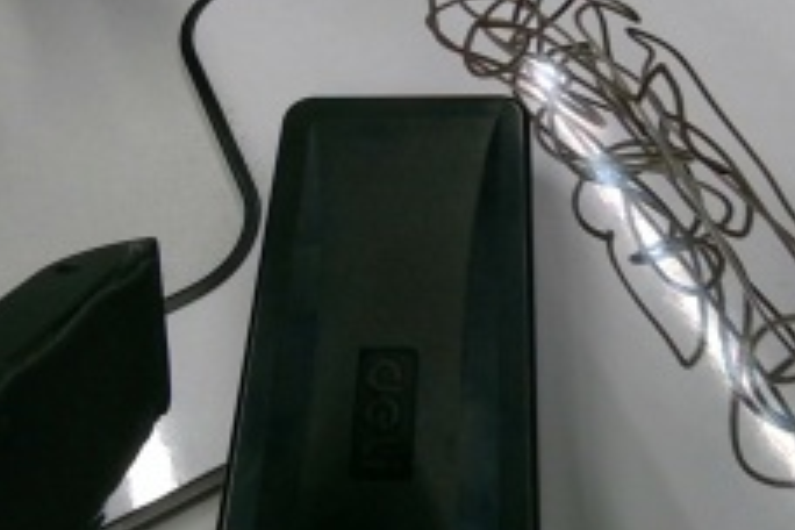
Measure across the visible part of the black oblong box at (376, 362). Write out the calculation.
Actual span ≈ 4.8 cm
Endpoints: (245, 362), (531, 362)
Span in pixels = 531 − 245 = 286 px
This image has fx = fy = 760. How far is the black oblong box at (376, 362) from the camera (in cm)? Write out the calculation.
Depth = focal length × actual span / span in pixels = 760 × 4.8 / 286 = 12.8 cm
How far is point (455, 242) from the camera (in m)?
0.135
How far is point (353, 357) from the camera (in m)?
0.126
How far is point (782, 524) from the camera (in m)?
0.136
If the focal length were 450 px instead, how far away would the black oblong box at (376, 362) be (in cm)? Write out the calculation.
Depth = focal length × actual span / span in pixels = 450 × 4.8 / 286 = 7.6 cm
